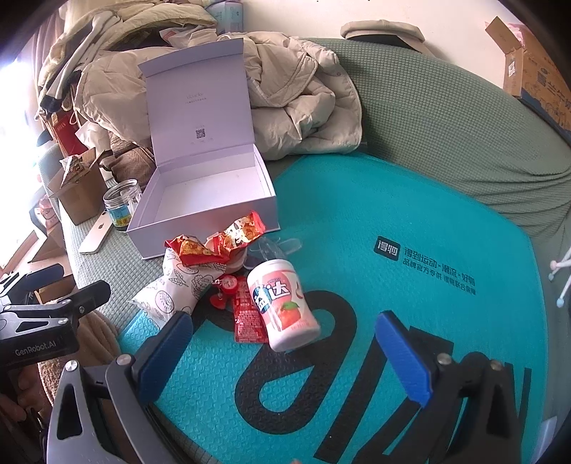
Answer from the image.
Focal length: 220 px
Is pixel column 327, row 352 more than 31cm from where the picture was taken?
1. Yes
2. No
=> 2. No
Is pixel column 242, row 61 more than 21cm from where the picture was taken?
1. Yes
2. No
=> 1. Yes
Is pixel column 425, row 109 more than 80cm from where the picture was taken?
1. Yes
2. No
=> 2. No
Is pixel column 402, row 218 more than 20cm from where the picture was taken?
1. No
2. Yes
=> 2. Yes
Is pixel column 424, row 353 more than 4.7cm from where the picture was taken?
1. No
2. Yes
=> 2. Yes
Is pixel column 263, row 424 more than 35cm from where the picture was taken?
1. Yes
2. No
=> 2. No
